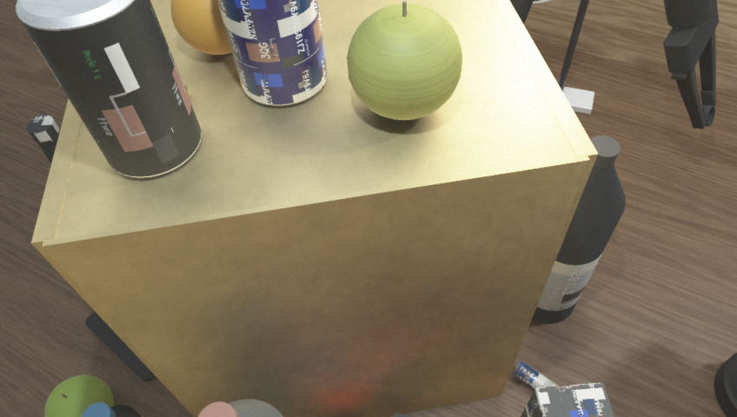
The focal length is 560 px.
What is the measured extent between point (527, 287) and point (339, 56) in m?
0.258

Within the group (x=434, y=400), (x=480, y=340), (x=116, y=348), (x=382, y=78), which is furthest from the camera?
(x=116, y=348)

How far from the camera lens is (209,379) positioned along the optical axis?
1.758 ft

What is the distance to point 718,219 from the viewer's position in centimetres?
87.4

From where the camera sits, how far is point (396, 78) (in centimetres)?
34.6

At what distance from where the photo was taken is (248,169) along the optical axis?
1.230 ft

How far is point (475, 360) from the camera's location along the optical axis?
0.609 m

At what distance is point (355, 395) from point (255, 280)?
282mm

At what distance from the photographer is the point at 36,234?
34.9 centimetres

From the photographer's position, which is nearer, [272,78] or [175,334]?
[272,78]

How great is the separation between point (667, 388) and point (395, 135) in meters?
0.568

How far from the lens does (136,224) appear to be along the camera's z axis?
1.151 ft

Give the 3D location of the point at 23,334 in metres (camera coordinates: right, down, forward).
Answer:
(-0.503, 0.184, 0.810)

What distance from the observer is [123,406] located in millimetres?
625

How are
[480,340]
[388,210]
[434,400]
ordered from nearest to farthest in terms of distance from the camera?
1. [388,210]
2. [480,340]
3. [434,400]

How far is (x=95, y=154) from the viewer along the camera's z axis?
391mm

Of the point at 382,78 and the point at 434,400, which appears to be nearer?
the point at 382,78

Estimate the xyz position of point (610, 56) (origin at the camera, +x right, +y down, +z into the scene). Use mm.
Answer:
(488, -306, 1121)

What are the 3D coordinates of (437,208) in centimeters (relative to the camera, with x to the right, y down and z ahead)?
(4.7, 0.0, 38.0)

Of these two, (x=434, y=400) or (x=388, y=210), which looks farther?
(x=434, y=400)

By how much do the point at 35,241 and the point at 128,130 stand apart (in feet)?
0.302

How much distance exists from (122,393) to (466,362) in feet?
1.533

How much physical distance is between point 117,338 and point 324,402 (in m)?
0.345
